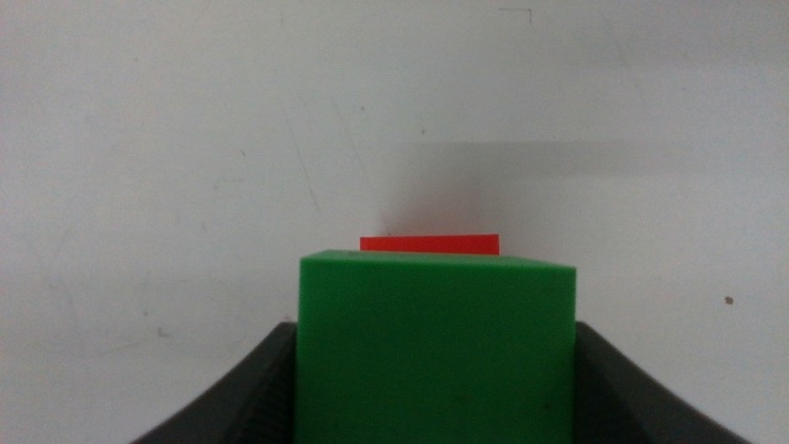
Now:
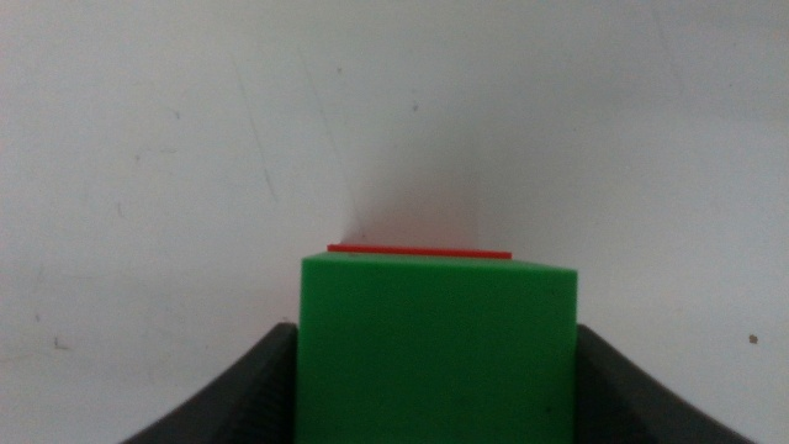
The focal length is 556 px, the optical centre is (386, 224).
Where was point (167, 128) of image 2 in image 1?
[235, 164]
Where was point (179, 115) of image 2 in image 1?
[243, 153]
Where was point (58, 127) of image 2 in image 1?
[156, 169]
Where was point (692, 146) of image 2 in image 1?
[658, 143]
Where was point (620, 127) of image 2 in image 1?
[594, 133]
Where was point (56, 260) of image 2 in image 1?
[158, 268]
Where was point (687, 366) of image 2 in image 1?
[671, 327]
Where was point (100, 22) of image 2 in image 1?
[183, 89]
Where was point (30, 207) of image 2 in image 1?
[137, 230]
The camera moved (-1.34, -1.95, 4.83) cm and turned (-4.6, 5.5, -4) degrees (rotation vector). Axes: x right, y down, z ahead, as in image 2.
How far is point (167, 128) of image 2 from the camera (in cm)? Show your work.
In image 1: (235, 164)
Lens distortion: small
Corrected for the turn = (235, 164) rotated by (4.6, -5.5, 4) degrees = (180, 103)
Shift in y = 103 - 128 = -25 px
Pixels from centre = 103 - 224 = -121 px
Depth = (focal length · move down - pixels from centre · move ahead) / shift = (556 · (-1.95) - (-121) · 4.83) / (-25) = (-1084.2 - (-584.43)) / (-25) = -499.77 / (-25) = 20.0 cm
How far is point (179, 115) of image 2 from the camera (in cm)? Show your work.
In image 1: (243, 153)
Lens distortion: small
Corrected for the turn = (243, 153) rotated by (4.6, -5.5, 4) degrees = (189, 92)
Shift in y = 92 - 115 = -23 px
Pixels from centre = 92 - 224 = -132 px
Depth = (focal length · move down - pixels from centre · move ahead) / shift = (556 · (-1.95) - (-132) · 4.83) / (-23) = (-1084.2 - (-637.56)) / (-23) = -446.64 / (-23) = 19.4 cm
